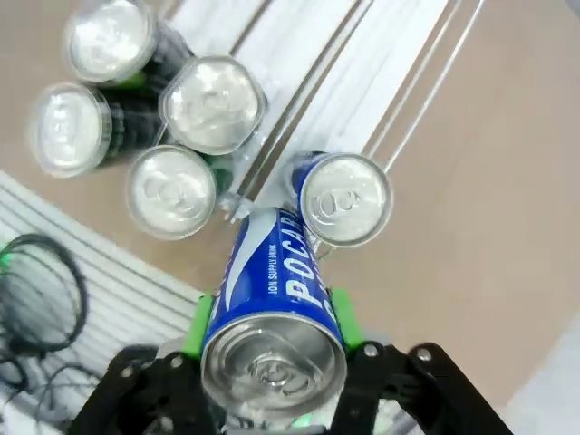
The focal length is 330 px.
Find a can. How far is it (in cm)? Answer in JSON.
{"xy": [275, 360], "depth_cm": 10.6}
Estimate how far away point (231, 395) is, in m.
0.108
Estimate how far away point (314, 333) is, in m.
0.104
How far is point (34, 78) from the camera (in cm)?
25.7
